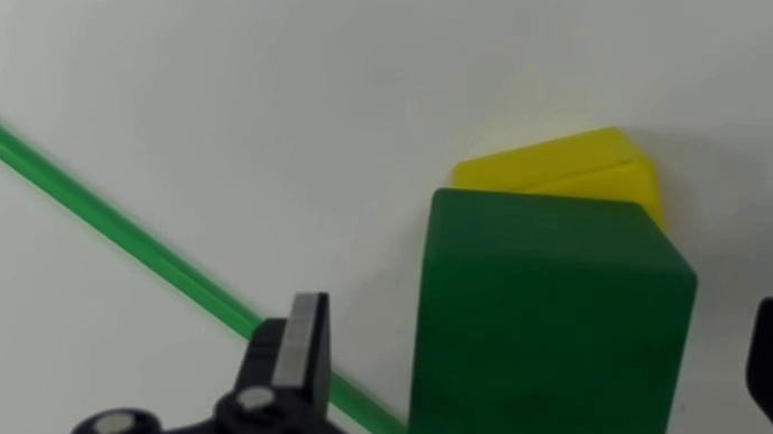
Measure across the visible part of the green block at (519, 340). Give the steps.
True span: about 5.0 cm
Edge pixels: (416, 331), (681, 355)
Span in the image = sqrt((681 - 416)^2 + (355 - 331)^2) = 266 px
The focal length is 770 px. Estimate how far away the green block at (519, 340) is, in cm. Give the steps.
Distance = focal length * true span / span in the image = 770 * 5.0 / 266 = 14.5 cm
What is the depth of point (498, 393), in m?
0.155
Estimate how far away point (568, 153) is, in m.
0.208
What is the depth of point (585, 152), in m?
0.205
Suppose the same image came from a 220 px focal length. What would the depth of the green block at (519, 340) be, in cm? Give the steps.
Distance = focal length * true span / span in the image = 220 * 5.0 / 266 = 4.1 cm
